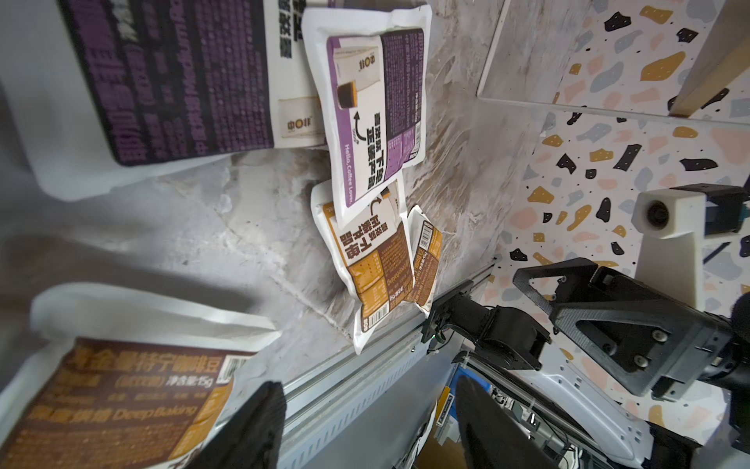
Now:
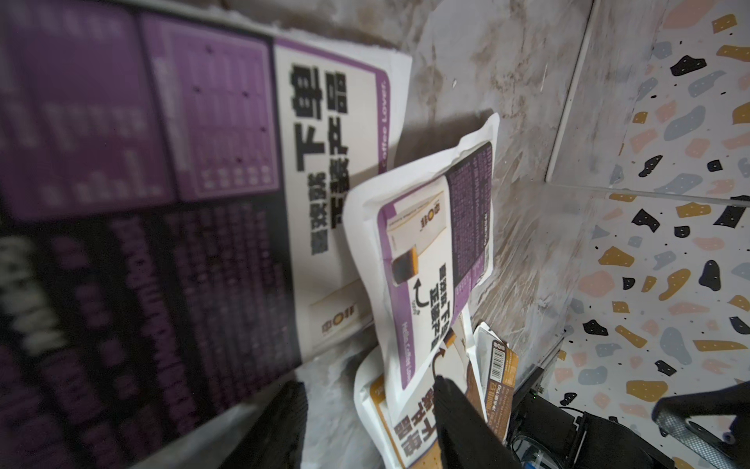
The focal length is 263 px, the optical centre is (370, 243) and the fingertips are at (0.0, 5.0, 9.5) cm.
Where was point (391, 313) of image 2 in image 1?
[337, 132]
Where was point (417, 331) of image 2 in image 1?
[356, 158]
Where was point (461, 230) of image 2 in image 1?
[393, 92]
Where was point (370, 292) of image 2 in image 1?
[323, 109]
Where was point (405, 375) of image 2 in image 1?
[348, 194]
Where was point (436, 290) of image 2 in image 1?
[372, 133]
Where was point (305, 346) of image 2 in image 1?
[276, 132]
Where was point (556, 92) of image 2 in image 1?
[488, 8]
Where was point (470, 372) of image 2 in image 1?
[401, 229]
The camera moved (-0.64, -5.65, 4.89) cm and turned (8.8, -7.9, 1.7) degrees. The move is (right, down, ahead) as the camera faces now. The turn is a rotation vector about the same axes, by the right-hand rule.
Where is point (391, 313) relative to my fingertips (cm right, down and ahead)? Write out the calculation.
Match in image 1: (337, 132)
Lens distortion: small, but non-square pixels can throw off triangulation
Estimated depth ~ 9.6 cm
Right of the camera = (x - centre x) * depth / focal length = (391 - 370) * 9.6 / 263 = 0.8 cm
Down from the camera = (y - centre y) * depth / focal length = (313 - 243) * 9.6 / 263 = 2.6 cm
From the fingertips = (right, down, depth) - fingertips = (0.8, 2.6, 9.6) - (0.0, 5.0, 9.5) = (0.8, -2.4, 0.1) cm
Would closing now pinch that exact spot? no
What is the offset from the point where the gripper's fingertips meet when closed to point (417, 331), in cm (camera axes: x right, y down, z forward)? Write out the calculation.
Match in image 1: (356, 158)
Lens distortion: small, but non-square pixels can throw off triangulation
Estimated depth ~ 11.0 cm
Right of the camera ~ 2.0 cm
Down from the camera ~ 3.4 cm
From the fingertips = (right, down, depth) - fingertips = (2.0, 3.4, 11.0) - (0.0, 5.0, 9.5) = (2.0, -1.6, 1.5) cm
Would closing now pinch that exact spot? no
